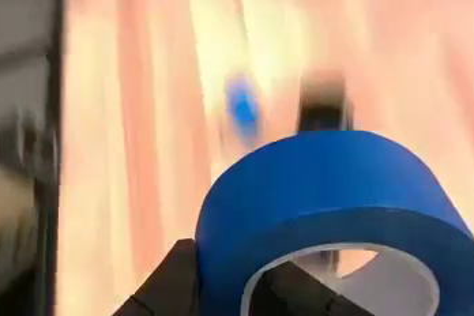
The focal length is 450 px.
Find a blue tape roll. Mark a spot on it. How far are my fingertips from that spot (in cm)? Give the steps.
Where the fingertips would meet: pixel (229, 263), depth ≈ 10.9 cm
Blue tape roll: pixel (333, 190), depth ≈ 8.3 cm
Ahead = object depth - fingertip depth = 8.3 - 10.9 = -2.6 cm
Right of the fingertips ≈ 1.7 cm
Down from the fingertips ≈ -1.8 cm
Straight-line distance = √(ahead² + right² + down²) = √((-2.6)² + 1.7² + (-1.8)²) = 3.6 cm
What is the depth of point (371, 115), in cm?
31.8
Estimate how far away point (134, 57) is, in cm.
42.3
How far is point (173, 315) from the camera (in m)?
0.070
